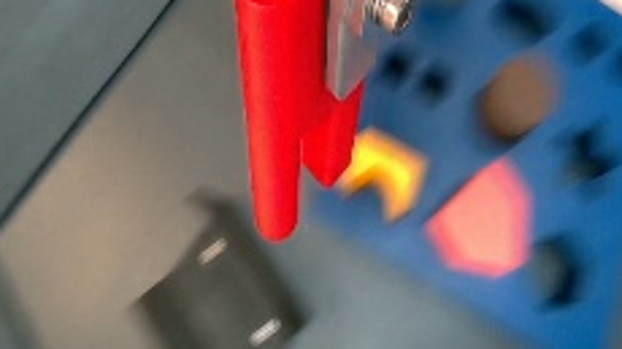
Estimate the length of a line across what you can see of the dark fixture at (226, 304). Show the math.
Physical size ≈ 11.4 cm
Edges: (161, 343), (275, 275)
Size in the image = √((275 − 161)² + (343 − 275)²) = 133 px
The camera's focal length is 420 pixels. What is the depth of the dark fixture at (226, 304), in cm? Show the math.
Depth = focal length × physical size / size in the image = 420 × 11.4 / 133 = 36.0 cm
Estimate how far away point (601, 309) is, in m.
0.305
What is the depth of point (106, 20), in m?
0.443
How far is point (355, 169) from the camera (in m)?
0.303
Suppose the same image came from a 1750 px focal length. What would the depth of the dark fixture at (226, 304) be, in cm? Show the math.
Depth = focal length × physical size / size in the image = 1750 × 11.4 / 133 = 150.0 cm
